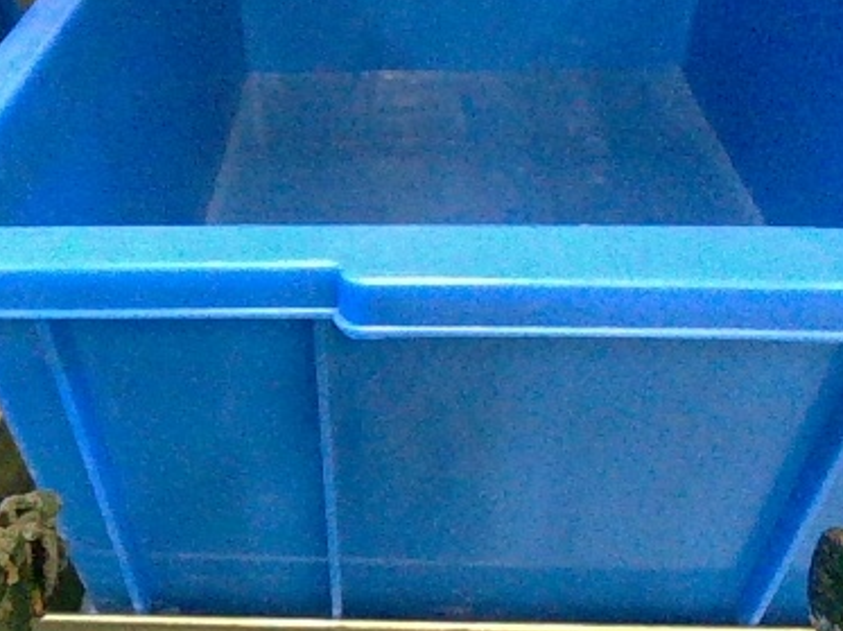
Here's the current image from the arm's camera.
- How far does the hand have to reach forward to get level with the box at (396,279)? [centimeters] Roughly is fine.
- Roughly 9 centimetres.
